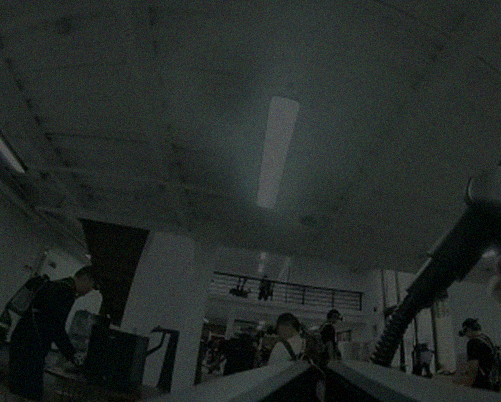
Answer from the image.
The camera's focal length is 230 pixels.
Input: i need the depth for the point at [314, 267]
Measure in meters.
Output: 5.90
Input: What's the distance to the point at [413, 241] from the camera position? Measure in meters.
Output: 2.77
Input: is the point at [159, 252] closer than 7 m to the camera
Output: Yep
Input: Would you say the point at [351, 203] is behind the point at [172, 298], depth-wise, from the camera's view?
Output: Nope
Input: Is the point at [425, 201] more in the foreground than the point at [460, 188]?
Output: Nope
